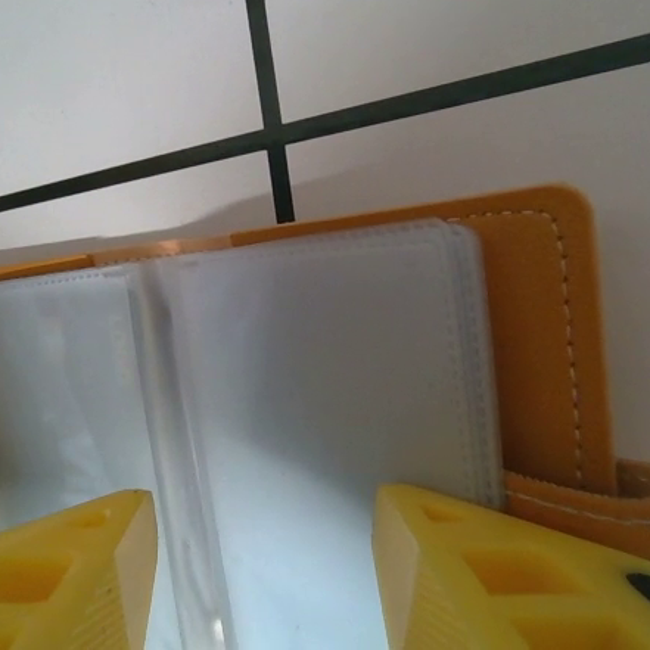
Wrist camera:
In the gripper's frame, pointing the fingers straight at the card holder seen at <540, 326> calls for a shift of 4 cm to the right and 3 cm up.
